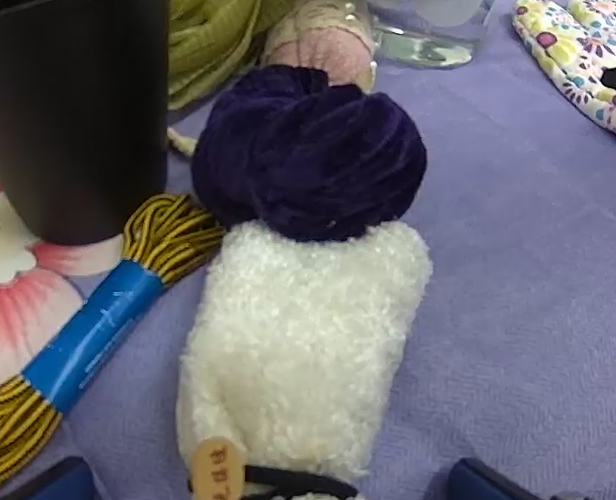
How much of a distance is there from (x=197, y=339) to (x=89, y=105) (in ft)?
0.245

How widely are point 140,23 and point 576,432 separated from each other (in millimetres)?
175

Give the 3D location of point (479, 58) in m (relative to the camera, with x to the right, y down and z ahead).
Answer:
(0.097, -0.111, 0.287)

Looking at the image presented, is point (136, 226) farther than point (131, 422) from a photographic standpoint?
Yes

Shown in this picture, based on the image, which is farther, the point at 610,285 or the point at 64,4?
the point at 610,285

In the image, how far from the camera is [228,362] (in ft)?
0.423

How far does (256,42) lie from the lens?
24.5 centimetres

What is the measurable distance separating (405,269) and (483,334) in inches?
1.53

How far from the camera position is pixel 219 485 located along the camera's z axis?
112mm

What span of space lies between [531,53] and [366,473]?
26.5 centimetres

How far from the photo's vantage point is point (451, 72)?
274 millimetres

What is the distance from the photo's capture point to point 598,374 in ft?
0.526

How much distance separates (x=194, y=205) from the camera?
187mm

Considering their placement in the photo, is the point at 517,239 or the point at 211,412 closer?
the point at 211,412

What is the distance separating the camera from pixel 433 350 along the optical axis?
0.538 feet

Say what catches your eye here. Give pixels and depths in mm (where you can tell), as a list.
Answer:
- dark purple velvety ball (311, 152): 152 mm
- yellow-black cord hank (53, 358)
- purple floral tablecloth (553, 284): 184 mm
- matte black tapered cup (40, 43): 120 mm

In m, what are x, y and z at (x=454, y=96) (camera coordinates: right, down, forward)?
(0.072, -0.078, 0.258)

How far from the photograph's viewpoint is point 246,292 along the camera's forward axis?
0.140 metres
